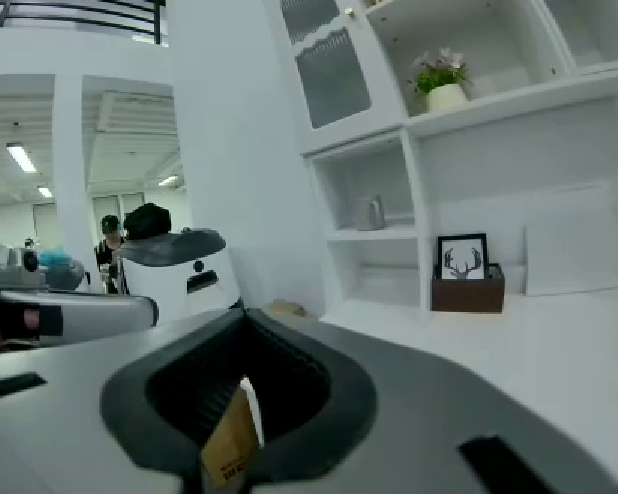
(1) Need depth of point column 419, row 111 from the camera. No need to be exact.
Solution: 60 cm.
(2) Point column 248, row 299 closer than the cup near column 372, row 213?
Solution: Nope.
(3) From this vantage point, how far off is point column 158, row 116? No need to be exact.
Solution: 204 cm.
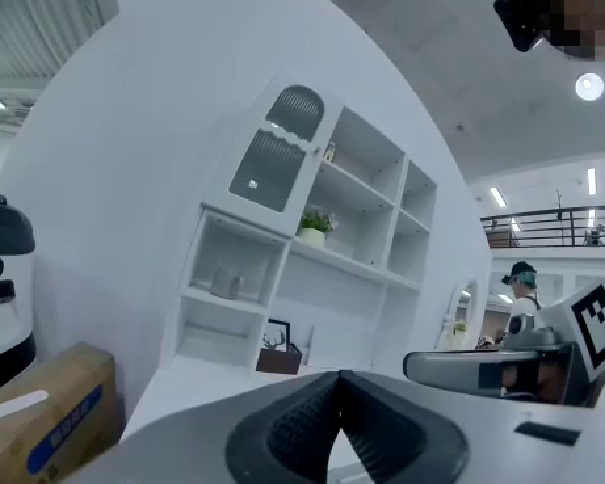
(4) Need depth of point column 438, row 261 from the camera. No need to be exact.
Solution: 126 cm.
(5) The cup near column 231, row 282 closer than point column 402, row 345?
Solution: Yep.
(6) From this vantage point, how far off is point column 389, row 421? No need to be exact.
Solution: 5 cm.
